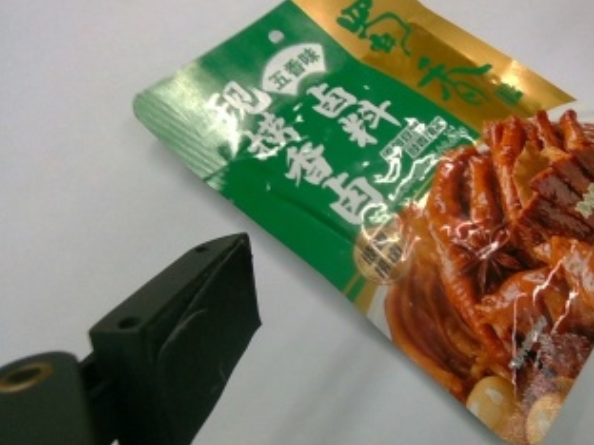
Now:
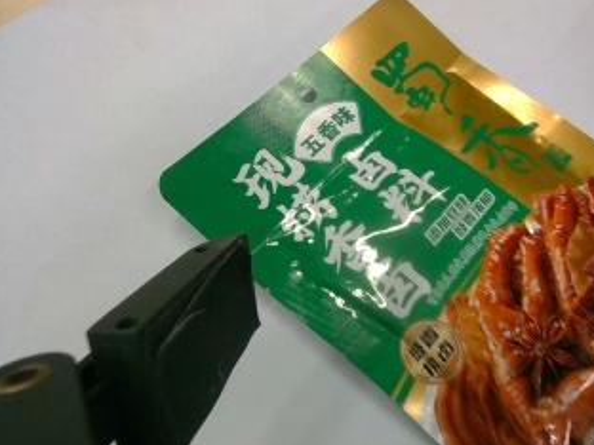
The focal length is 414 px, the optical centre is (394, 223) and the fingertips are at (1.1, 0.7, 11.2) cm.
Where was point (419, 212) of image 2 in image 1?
[376, 134]
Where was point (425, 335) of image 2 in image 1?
[376, 240]
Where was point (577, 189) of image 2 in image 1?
[526, 120]
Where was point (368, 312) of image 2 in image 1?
[323, 220]
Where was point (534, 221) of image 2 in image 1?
[483, 143]
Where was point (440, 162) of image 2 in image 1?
[397, 94]
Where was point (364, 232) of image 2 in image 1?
[323, 152]
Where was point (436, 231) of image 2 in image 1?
[390, 150]
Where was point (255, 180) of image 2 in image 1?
[224, 108]
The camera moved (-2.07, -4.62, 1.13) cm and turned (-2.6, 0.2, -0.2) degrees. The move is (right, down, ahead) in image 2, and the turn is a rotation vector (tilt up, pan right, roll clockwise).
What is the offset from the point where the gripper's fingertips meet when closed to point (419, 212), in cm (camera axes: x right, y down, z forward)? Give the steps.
In image 1: (376, 134)
Lens distortion: small
Corrected for the turn = (376, 134) rotated by (2.6, -0.2, 0.2) degrees = (375, 114)
Disparity in y = 114 - 212 = -98 px
Pixels from centre = 114 - 223 = -109 px
Depth = (focal length · move down - pixels from centre · move ahead) / disparity = (414 · (-4.62) - (-109) · 1.13) / (-98) = (-1912.68 - (-123.17)) / (-98) = -1789.51 / (-98) = 18.3 cm
Right of the camera = (x - centre x) · depth / focal length = (419 - 394) · 18.3 / 414 = 1.1 cm
Down from the camera = (y - centre y) · depth / focal length = (212 - 223) · 18.3 / 414 = -0.5 cm
From the fingertips = (right, down, depth) - fingertips = (1.1, -0.5, 18.3) - (1.1, 0.7, 11.2) = (0.0, -1.2, 7.1) cm
Between the fingers? no
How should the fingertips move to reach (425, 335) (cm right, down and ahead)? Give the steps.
In image 1: (376, 240)
Lens distortion: small
Corrected for the turn = (376, 240) rotated by (2.6, -0.2, 0.2) degrees = (375, 221)
Disparity in y = 221 - 335 = -114 px
Pixels from centre = 221 - 223 = -2 px
Depth = (focal length · move down - pixels from centre · move ahead) / disparity = (414 · (-4.62) - (-2) · 1.13) / (-114) = (-1912.68 - (-2.26)) / (-114) = -1910.42 / (-114) = 16.8 cm
Right of the camera = (x - centre x) · depth / focal length = (425 - 394) · 16.8 / 414 = 1.3 cm
Down from the camera = (y - centre y) · depth / focal length = (335 - 223) · 16.8 / 414 = 4.5 cm
From the fingertips = (right, down, depth) - fingertips = (1.3, 4.5, 16.8) - (1.1, 0.7, 11.2) = (0.2, 3.8, 5.6) cm
Between the fingers? no
